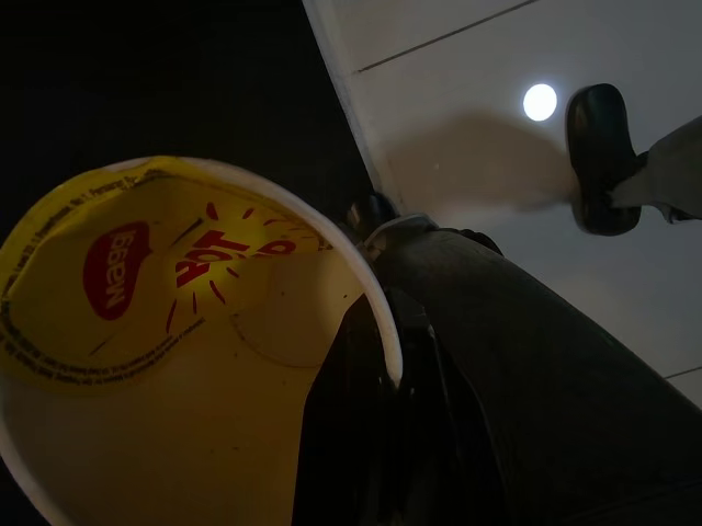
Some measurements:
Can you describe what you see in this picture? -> A round container with a pale rim and a yellow Maggi label is close to the camera beside dark gripper parts, with a pale surface and a bright spot of light beyond.
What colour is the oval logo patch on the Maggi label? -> Red
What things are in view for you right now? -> A round container with a yellow Maggi label, dark gripper parts, a pale surface with thin dark lines, and a bright spot of light.
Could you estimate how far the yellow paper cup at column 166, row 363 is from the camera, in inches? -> 4.9
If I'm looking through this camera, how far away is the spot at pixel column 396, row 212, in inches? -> 23.5
